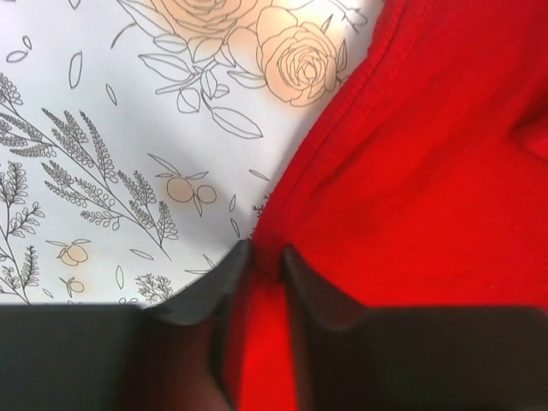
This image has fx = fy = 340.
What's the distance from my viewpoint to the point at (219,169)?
0.134m
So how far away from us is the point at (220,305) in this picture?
0.079m
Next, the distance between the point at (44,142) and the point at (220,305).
0.102m
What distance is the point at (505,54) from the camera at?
0.112m
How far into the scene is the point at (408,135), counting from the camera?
0.124m
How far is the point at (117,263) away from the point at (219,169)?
0.068m
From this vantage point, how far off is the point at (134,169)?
0.133m
